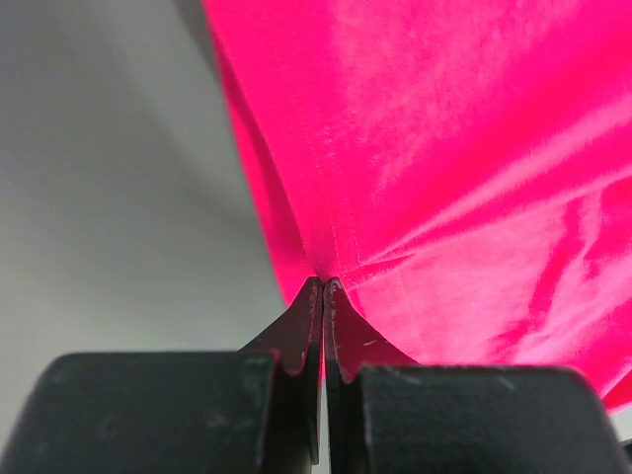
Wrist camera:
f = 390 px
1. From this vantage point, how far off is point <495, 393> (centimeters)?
The depth is 3.2cm.
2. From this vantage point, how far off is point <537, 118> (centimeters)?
The depth is 13.9cm.
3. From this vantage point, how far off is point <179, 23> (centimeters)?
The depth is 11.6cm.
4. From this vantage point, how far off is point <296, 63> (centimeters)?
The depth is 12.1cm.
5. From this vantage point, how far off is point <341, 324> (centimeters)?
The depth is 9.6cm.
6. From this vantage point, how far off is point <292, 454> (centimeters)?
The depth is 5.9cm.
